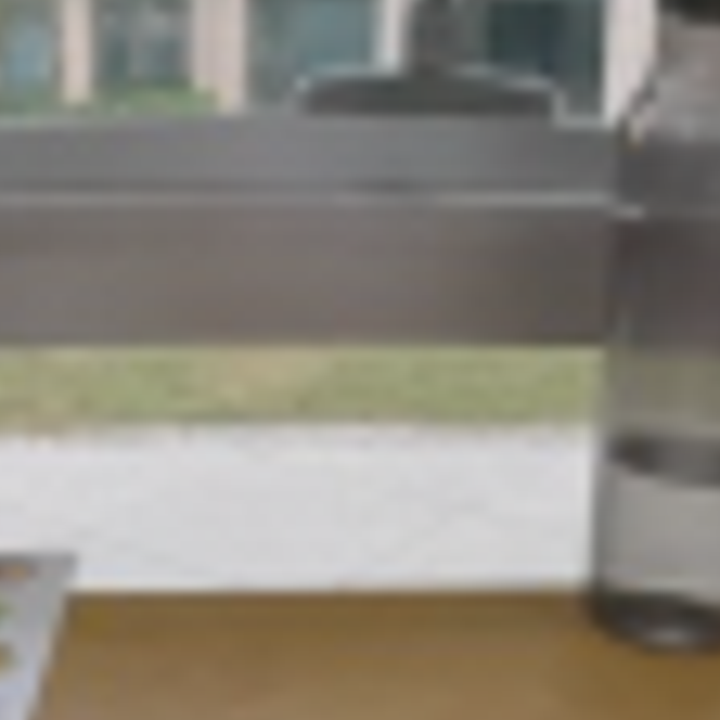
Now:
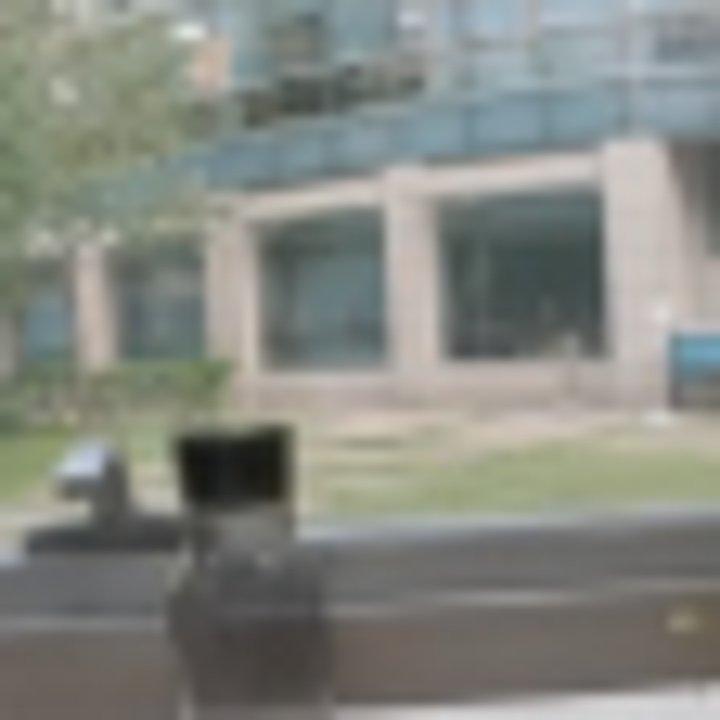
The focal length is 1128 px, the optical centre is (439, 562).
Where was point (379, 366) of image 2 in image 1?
out of view
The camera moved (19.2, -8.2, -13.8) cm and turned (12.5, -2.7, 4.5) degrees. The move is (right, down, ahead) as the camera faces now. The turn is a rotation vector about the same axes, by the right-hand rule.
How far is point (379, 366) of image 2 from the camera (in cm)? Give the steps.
Same point in image 1: out of view, so can't triangulate
Estimated depth ≈ 64.3 cm
